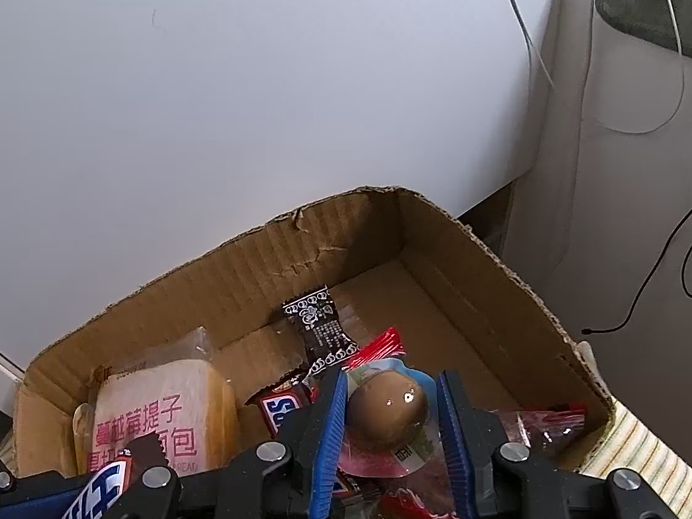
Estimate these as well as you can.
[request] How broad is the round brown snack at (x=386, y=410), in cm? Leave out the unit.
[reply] 2.3
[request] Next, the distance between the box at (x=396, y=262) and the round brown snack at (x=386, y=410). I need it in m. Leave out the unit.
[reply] 0.140
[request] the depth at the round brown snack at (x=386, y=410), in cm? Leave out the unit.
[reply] 10.8
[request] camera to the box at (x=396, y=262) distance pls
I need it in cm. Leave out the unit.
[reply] 23.8
